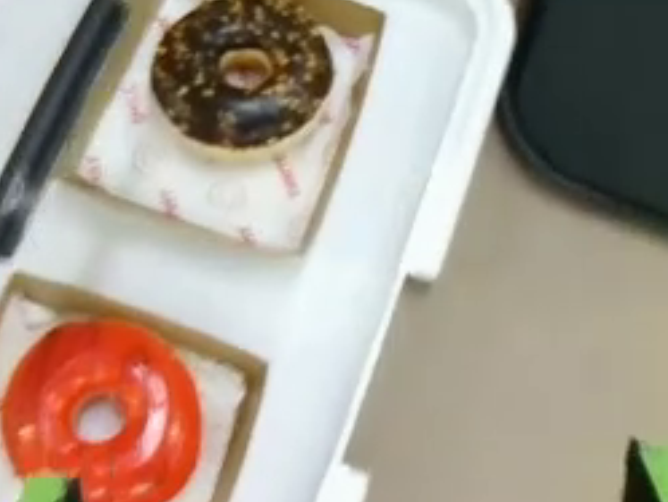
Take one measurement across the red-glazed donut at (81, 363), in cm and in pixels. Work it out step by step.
True size ~ 9.1 cm
Opposite edges: (20, 362), (191, 468)
Size in pixels = sqrt((191 - 20)**2 + (468 - 362)**2) = 201 px
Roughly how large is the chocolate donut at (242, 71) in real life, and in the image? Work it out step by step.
True size ~ 8.9 cm
Opposite edges: (172, 125), (314, 24)
Size in pixels = sqrt((314 - 172)**2 + (125 - 24)**2) = 174 px
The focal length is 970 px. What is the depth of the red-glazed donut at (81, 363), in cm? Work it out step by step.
Distance = focal length * true size / size in pixels = 970 * 9.1 / 201 = 43.9 cm
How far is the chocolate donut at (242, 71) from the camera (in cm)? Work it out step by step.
Distance = focal length * true size / size in pixels = 970 * 8.9 / 174 = 49.6 cm
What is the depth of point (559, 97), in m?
0.515
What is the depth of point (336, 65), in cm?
50.9
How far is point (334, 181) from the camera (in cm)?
48.1
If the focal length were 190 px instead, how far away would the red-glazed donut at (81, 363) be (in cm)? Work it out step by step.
Distance = focal length * true size / size in pixels = 190 * 9.1 / 201 = 8.6 cm
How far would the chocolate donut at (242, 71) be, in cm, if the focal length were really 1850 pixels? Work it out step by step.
Distance = focal length * true size / size in pixels = 1850 * 8.9 / 174 = 94.6 cm
